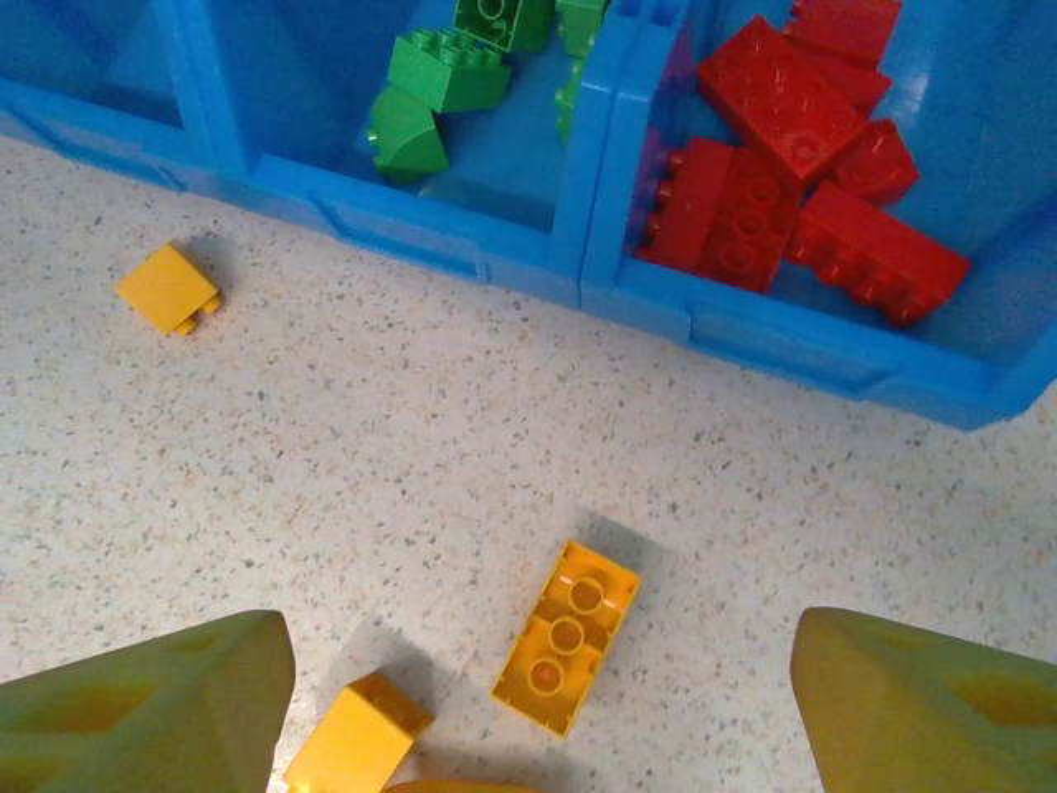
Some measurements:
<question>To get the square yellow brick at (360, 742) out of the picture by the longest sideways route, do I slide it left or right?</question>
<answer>Right</answer>
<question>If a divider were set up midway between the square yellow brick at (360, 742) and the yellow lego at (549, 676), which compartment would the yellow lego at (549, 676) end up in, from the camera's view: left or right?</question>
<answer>Right</answer>
